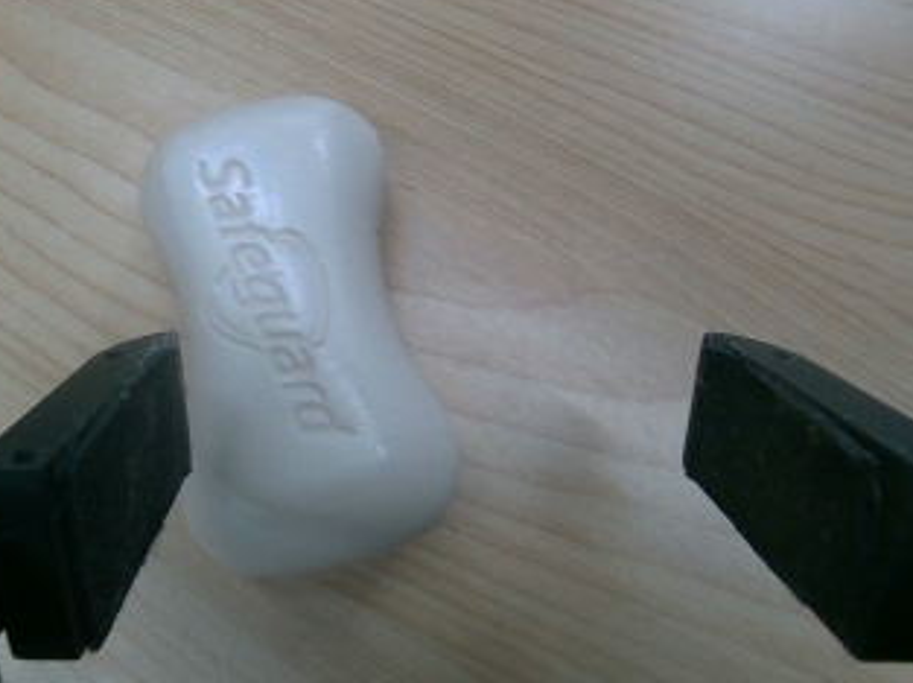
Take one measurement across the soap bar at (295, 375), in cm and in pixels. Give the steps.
Physical size ≈ 8.7 cm
Edges: (228, 112), (343, 562)
Size in the image = √((343 − 228)² + (562 − 112)²) = 464 px
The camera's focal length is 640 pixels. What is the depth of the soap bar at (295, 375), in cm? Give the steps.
Distance = focal length × physical size / size in the image = 640 × 8.7 / 464 = 12.0 cm
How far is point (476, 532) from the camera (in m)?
0.128
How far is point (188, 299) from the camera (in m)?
0.117
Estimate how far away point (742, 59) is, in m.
0.150
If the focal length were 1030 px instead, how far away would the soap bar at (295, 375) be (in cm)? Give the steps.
Distance = focal length × physical size / size in the image = 1030 × 8.7 / 464 = 19.3 cm
